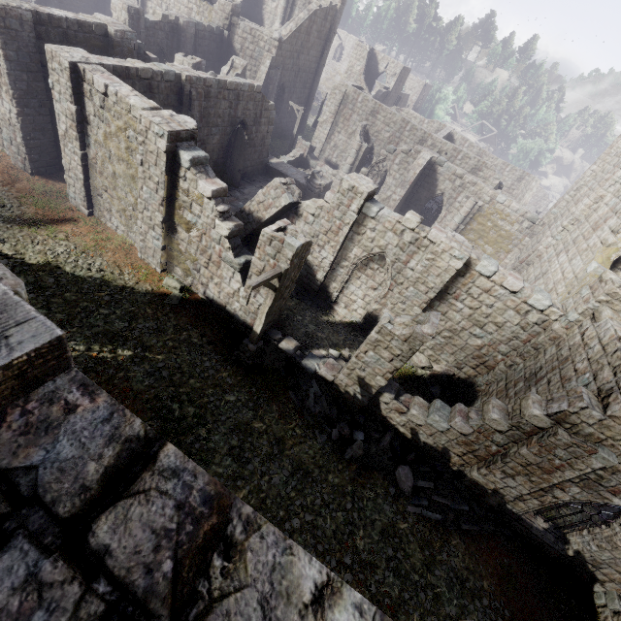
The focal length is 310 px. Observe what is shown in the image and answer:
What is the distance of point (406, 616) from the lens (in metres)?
8.09

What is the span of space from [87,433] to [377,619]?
1.16 meters

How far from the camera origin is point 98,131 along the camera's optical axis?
11648 millimetres

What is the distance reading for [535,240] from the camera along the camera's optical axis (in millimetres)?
21766

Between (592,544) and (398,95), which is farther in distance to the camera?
(398,95)

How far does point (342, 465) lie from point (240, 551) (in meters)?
10.4

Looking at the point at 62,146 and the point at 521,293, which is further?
the point at 62,146

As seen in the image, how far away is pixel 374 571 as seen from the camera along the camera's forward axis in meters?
8.55

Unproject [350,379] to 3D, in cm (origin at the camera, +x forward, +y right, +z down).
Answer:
(1083, 140, 242)

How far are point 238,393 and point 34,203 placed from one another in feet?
41.1

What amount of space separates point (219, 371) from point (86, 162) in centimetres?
1038

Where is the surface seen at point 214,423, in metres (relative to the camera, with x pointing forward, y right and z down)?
(9.80, -3.02, 3.57)

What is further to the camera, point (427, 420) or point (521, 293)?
point (521, 293)

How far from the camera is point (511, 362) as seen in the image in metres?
12.9

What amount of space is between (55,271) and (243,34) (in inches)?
1047

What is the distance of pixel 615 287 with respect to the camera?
10039mm

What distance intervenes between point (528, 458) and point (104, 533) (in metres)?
11.0

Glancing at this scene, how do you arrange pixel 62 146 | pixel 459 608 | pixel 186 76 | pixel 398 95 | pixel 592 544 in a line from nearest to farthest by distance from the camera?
pixel 459 608
pixel 592 544
pixel 62 146
pixel 186 76
pixel 398 95

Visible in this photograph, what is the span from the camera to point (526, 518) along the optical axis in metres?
10.6

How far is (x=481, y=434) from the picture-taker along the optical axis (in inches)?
379

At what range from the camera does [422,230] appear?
12539 millimetres

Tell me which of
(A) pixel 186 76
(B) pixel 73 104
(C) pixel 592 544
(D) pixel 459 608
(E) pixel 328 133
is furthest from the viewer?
(E) pixel 328 133

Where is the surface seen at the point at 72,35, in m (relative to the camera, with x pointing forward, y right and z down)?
(13.42, -10.30, -11.89)
